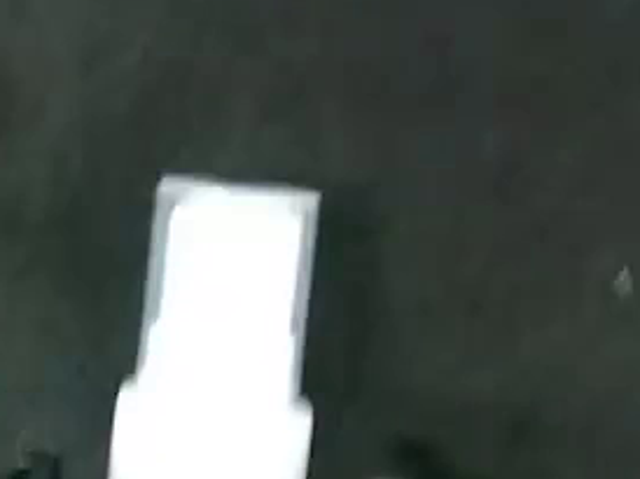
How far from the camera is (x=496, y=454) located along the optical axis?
0.451 feet

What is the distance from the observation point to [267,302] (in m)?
0.11

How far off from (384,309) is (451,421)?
18mm

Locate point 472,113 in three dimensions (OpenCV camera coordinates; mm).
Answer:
(17, -14, 126)

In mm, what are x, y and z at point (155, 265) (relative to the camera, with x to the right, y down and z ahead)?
(-19, 3, 123)

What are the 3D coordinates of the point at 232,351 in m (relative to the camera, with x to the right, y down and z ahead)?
(-0.009, 0.012, 0.111)

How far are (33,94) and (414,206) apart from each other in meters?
0.05

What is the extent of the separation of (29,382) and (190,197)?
31mm

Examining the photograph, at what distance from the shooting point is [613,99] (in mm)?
128

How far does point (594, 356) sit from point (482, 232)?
0.02m

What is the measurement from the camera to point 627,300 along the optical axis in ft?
0.44

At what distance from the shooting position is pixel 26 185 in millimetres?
120

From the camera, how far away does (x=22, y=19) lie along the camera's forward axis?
0.379 ft

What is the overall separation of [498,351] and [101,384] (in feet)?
0.16

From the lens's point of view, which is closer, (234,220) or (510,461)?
(234,220)

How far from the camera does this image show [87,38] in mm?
117

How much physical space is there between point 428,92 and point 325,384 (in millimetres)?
37

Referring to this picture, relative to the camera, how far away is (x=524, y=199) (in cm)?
13.0

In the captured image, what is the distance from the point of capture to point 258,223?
111 mm
